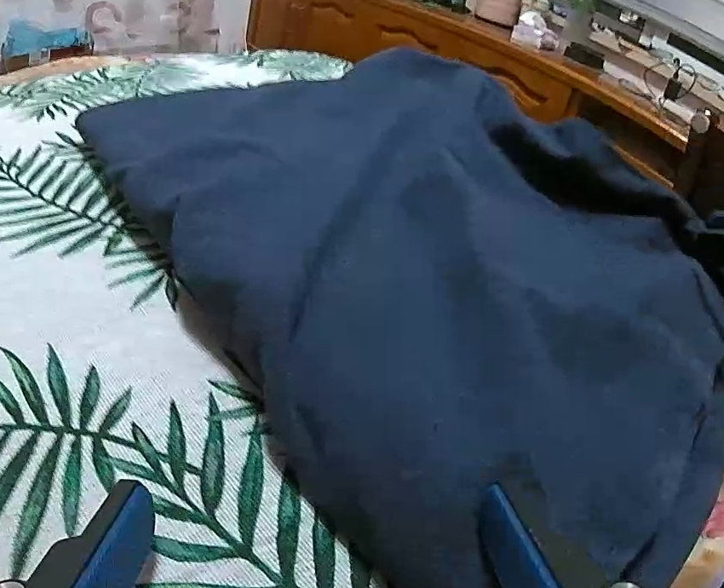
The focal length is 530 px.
depth to the dark navy garment near (x=440, y=313) ... 16 centimeters
range to the point at (x=625, y=435) ... 14 centimeters
camera-to-point at (x=651, y=162) distance ... 108 centimeters
